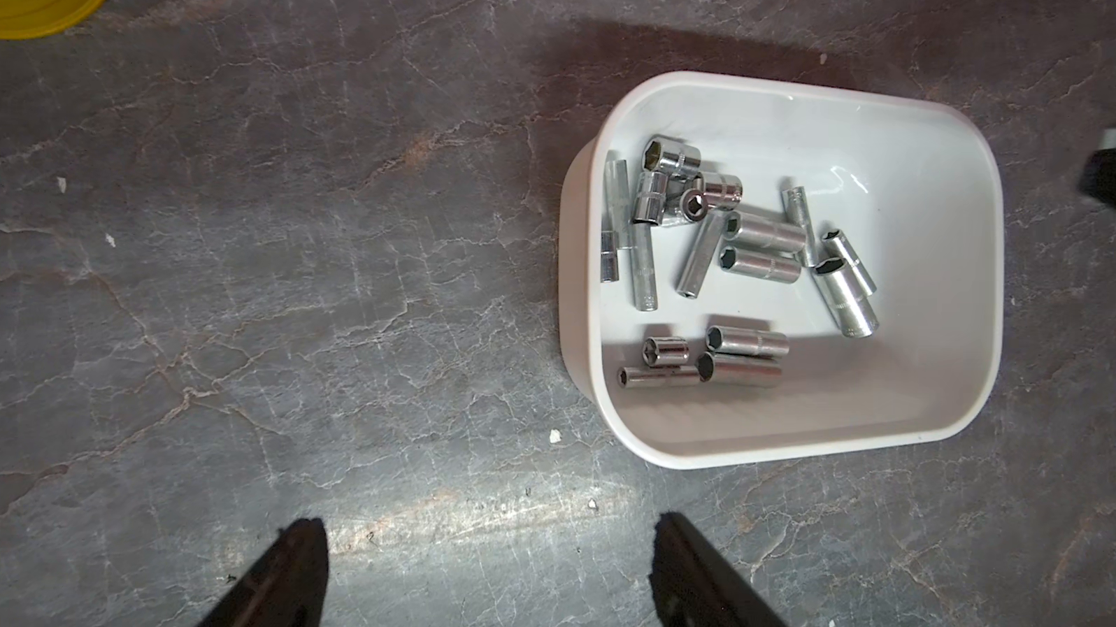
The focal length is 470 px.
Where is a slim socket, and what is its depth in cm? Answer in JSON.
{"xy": [756, 265], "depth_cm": 28.2}
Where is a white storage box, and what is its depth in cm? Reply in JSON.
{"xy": [891, 163], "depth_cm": 28.8}
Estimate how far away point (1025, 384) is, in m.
0.358
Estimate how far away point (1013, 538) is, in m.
0.355
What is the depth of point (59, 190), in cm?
20.6
